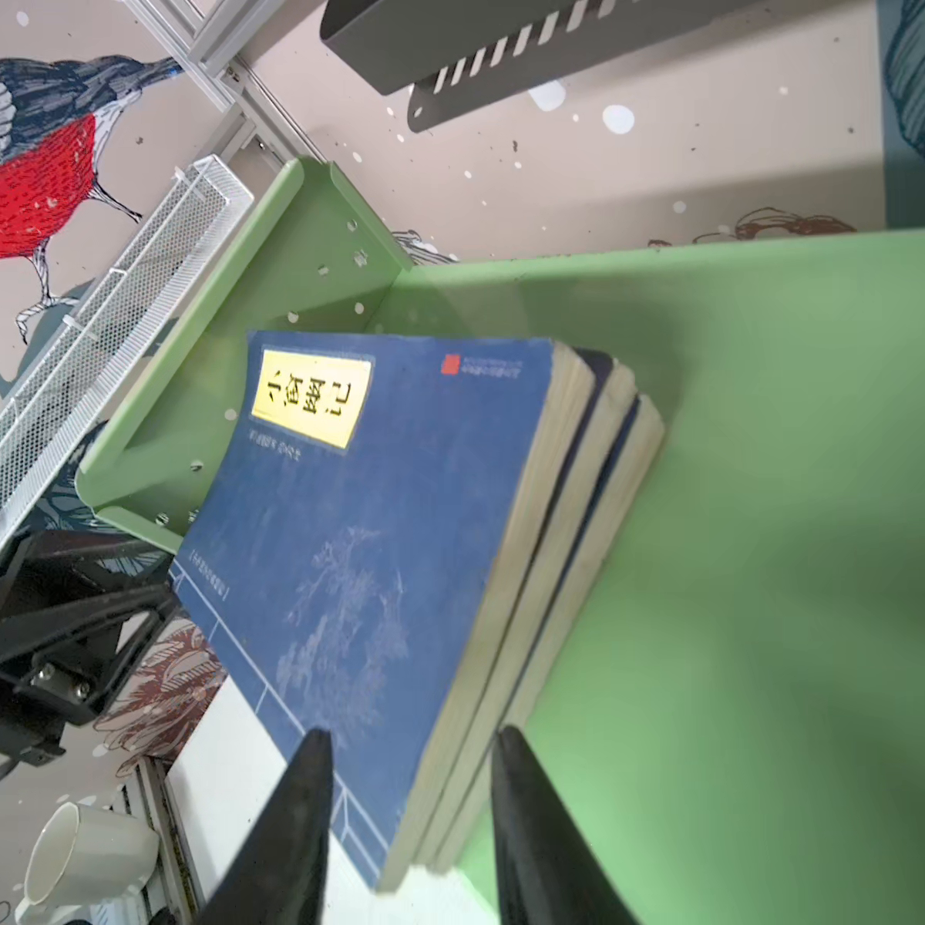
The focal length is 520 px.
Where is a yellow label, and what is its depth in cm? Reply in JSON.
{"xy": [313, 390], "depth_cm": 20.5}
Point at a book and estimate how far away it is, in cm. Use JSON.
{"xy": [348, 570], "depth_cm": 16.1}
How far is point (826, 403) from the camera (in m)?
0.13
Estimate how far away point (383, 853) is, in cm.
11.9
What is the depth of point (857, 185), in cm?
32.6
